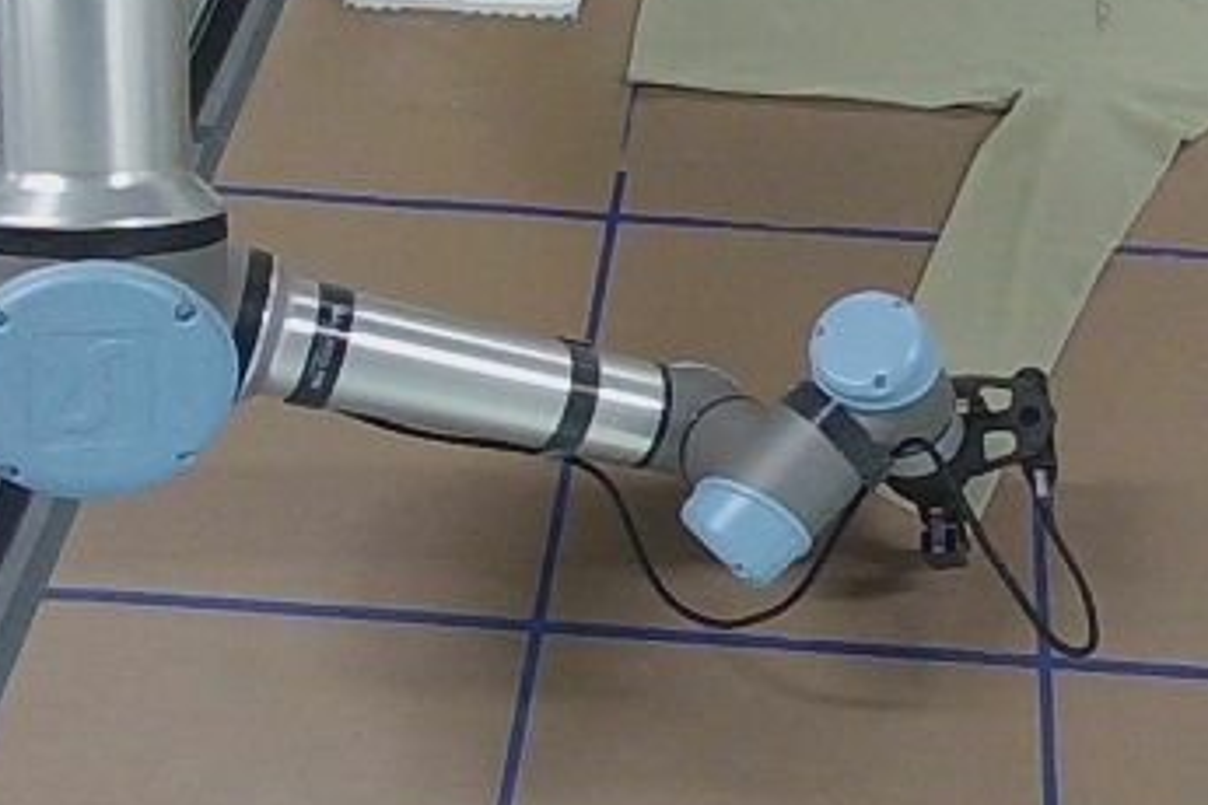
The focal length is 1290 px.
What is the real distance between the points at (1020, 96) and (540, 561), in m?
0.66
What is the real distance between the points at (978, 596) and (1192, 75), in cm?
63.1
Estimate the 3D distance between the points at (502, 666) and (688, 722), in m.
0.15
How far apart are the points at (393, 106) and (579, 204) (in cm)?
24.1
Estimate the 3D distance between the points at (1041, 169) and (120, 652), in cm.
91.4
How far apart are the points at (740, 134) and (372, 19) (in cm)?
43.6
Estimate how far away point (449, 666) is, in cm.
100.4
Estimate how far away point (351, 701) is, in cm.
98.9
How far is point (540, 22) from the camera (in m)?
1.40
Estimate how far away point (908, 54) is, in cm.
137.6
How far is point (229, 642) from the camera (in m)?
1.01
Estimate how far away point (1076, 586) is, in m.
1.04
